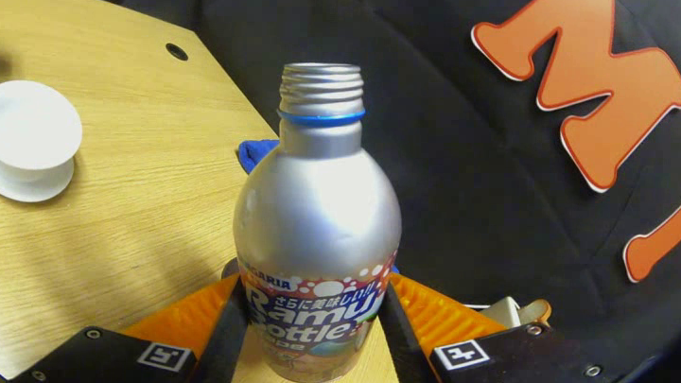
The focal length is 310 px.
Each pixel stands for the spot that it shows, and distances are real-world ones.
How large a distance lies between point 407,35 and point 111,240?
0.46 m

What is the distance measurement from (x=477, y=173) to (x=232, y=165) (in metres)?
0.34

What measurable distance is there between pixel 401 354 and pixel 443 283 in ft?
1.41

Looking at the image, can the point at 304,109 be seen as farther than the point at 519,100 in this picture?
No

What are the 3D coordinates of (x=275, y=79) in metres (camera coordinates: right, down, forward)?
(-0.114, -0.222, 0.495)

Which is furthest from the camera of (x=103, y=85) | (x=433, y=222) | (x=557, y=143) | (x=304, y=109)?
(x=433, y=222)

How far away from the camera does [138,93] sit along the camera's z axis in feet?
1.05

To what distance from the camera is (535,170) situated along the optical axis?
373 mm

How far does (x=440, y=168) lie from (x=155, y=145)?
15.03 inches

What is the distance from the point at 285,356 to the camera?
4.93 inches

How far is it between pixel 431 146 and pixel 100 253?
0.42 m

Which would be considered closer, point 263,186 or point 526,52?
point 263,186

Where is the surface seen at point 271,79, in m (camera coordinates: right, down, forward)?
(-0.121, -0.224, 0.497)

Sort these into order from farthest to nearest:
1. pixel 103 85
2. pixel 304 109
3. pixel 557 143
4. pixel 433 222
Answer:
pixel 433 222 > pixel 557 143 > pixel 103 85 > pixel 304 109

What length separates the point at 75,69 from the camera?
239 millimetres

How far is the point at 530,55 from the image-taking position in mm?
329

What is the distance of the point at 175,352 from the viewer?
0.07 meters

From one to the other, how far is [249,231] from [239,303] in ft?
0.17

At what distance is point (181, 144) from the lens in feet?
1.08

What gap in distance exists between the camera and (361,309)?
0.11 meters

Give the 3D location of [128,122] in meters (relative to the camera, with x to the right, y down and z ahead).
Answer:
(-0.243, -0.081, 0.279)

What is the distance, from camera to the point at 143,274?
0.617 ft
